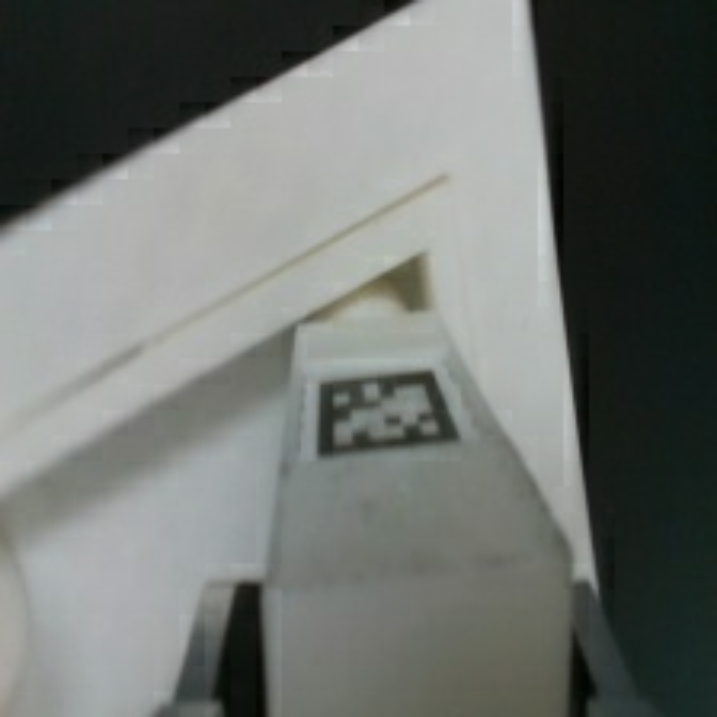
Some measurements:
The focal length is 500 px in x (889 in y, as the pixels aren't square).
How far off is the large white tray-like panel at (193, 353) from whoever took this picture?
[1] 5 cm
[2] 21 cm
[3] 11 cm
3
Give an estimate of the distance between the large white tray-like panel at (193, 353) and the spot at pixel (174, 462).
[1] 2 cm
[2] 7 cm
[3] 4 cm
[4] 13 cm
3
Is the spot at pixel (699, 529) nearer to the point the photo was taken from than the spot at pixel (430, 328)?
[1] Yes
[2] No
2
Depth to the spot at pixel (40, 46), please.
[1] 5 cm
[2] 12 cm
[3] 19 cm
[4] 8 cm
2
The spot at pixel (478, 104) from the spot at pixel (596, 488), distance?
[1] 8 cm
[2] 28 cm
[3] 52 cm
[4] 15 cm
1
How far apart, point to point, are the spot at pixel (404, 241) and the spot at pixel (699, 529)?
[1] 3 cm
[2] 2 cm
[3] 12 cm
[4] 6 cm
3
